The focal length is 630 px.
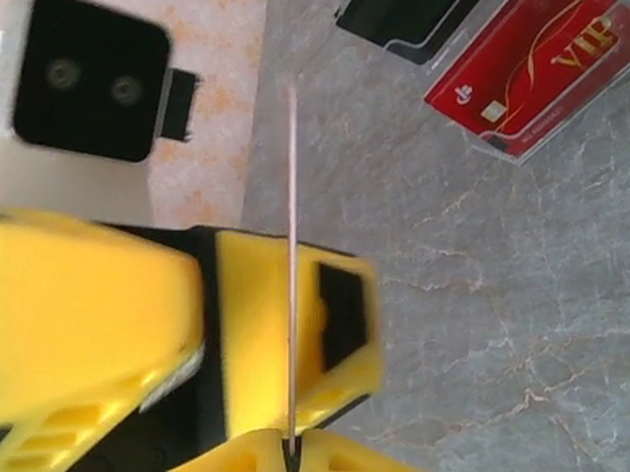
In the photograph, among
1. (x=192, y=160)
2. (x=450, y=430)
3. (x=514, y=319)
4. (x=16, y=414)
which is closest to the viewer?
(x=16, y=414)

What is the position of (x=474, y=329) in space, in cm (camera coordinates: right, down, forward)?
(8.8, 5.1, 35.0)

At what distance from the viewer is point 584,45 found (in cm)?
27.5

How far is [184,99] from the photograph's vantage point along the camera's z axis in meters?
0.191

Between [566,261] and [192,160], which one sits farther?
[192,160]

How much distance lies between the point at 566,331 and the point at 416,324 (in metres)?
0.117

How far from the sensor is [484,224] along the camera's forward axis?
1.155ft

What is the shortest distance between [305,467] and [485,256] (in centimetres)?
28.7

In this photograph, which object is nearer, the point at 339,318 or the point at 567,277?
the point at 339,318

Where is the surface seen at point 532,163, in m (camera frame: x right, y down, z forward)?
(0.111, -0.037, 0.324)

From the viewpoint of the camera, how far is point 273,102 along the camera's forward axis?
0.662m

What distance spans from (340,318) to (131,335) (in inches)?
1.84

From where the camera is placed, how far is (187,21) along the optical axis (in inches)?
28.87

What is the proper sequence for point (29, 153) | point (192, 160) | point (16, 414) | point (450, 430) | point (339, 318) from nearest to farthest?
point (16, 414), point (339, 318), point (29, 153), point (450, 430), point (192, 160)

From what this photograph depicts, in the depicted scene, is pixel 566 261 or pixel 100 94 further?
pixel 566 261

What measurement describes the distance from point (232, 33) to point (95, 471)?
67.4 cm

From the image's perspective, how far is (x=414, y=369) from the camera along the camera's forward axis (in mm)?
393

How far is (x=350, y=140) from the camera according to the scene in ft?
1.643

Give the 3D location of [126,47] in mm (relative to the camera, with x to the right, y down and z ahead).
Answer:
(-52, -52, 172)

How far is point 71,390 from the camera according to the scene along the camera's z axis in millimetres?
94

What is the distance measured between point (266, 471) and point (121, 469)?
0.099 m

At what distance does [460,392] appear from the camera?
35.4 cm

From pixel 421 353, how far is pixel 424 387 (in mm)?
20
